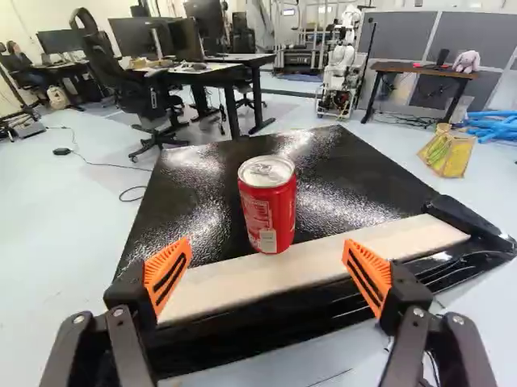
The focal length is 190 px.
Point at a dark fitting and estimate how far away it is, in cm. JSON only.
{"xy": [460, 214], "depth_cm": 24.8}
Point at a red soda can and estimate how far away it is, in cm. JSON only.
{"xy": [268, 205], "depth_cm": 17.7}
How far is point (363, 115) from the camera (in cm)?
285.1
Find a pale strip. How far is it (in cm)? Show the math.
Pixel: (235, 280)
Edge pixels: (303, 243), (315, 285)
Size in the image = √((315 − 303)² + (285 − 243)²) = 44 px
Physical size ≈ 5.1 cm
Distance from the camera = focal length × physical size / size in the image = 190 × 5.1 / 44 = 22.0 cm
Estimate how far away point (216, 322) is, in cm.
18.9
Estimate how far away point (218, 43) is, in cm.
196.9
